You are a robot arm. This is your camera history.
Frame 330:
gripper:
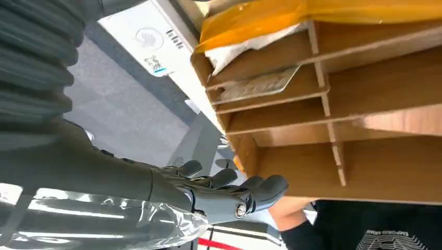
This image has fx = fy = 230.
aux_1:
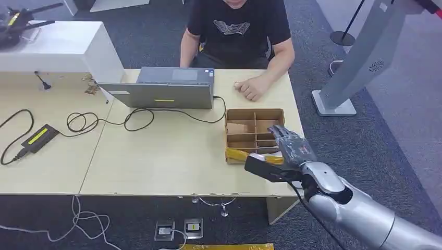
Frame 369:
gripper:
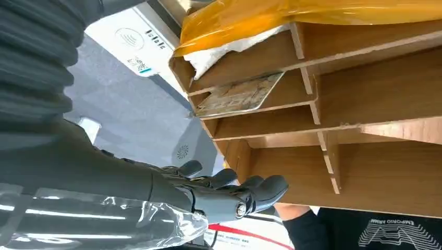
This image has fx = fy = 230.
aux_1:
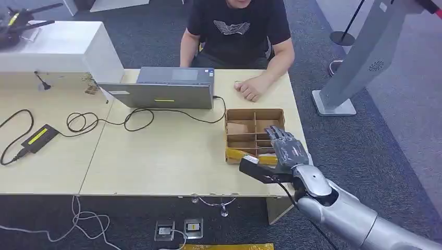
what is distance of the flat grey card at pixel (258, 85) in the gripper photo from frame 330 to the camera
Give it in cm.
Depth: 15.7cm.
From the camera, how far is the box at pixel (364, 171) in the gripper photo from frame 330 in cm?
I'd say 21.3cm.
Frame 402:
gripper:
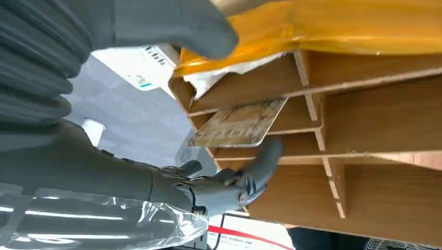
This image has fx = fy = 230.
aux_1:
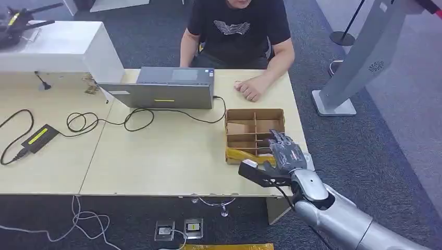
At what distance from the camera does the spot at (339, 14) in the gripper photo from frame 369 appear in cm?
About 11.9cm from the camera.
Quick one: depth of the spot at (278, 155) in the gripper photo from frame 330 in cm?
Roughly 27.1cm.
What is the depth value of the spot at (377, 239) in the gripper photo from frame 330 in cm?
Around 65.3cm.
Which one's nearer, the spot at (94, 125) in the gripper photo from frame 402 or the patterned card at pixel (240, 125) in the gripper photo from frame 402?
The patterned card at pixel (240, 125) in the gripper photo from frame 402 is closer.
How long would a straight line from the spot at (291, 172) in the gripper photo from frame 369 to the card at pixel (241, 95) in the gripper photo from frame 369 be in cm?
Straight line: 13.3cm.
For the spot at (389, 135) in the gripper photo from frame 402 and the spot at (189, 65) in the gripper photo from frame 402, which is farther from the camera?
Farther: the spot at (189, 65) in the gripper photo from frame 402
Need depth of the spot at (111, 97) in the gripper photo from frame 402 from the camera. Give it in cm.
About 206.1cm from the camera.
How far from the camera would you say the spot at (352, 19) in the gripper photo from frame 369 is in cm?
About 11.9cm from the camera.
